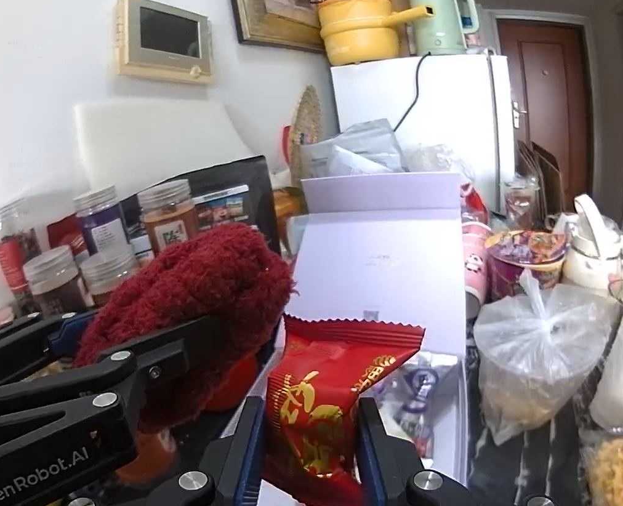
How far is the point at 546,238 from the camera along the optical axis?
0.519m

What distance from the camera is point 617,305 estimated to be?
31.1 centimetres

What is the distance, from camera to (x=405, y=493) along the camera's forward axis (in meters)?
0.068

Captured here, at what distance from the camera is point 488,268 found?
1.804ft

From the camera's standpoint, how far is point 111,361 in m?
0.103

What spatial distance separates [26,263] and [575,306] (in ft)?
1.996

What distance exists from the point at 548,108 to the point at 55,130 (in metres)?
3.965

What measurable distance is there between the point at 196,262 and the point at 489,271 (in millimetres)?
500

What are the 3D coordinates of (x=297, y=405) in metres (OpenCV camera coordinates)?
(-0.004, 0.041, 0.096)

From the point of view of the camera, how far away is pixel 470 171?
783 millimetres

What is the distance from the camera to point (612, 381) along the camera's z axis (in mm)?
284

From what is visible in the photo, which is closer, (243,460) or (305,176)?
(243,460)

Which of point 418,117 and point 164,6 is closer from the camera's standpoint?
point 164,6

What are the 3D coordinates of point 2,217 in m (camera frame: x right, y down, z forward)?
(-0.354, -0.056, 0.330)

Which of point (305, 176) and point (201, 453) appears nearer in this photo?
point (201, 453)

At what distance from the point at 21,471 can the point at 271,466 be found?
74 mm

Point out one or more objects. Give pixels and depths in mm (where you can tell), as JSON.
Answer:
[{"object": "white fridge", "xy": [442, 109], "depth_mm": 958}, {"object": "red foil snack packet", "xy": [324, 397], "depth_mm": 95}, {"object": "open white box", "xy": [380, 256], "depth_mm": 487}, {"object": "green kettle", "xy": [442, 12], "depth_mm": 870}, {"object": "knotted clear plastic bag", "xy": [533, 360]}, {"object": "yellow cooker", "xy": [362, 29], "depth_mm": 927}]

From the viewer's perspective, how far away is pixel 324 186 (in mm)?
542
